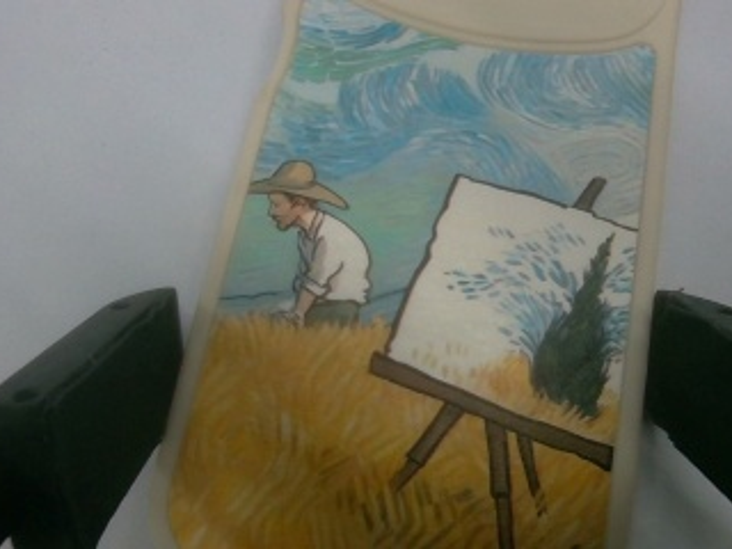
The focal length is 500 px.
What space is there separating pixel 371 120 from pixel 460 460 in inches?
2.56

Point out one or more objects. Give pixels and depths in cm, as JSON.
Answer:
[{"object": "case", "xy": [428, 344], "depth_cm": 8.8}]

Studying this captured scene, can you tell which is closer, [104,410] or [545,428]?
[104,410]

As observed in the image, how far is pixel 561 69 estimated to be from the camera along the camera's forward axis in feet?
0.337

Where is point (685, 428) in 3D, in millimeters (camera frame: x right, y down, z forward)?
(49, 24, 76)

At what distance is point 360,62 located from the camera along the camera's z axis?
0.331 feet

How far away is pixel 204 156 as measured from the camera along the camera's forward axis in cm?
11.1

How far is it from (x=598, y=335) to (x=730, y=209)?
0.049m

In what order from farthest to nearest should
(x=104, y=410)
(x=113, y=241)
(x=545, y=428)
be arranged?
1. (x=113, y=241)
2. (x=545, y=428)
3. (x=104, y=410)

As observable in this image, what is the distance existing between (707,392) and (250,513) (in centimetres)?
7.3

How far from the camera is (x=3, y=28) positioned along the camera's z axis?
117 millimetres

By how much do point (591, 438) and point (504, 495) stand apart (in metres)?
0.018

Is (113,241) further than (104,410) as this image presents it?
Yes

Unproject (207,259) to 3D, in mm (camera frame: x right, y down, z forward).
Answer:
(-34, -3, 106)

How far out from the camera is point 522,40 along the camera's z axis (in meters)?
0.103

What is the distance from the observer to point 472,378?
0.086 meters

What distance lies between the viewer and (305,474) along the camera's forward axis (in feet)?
0.274

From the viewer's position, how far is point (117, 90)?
11.4 centimetres
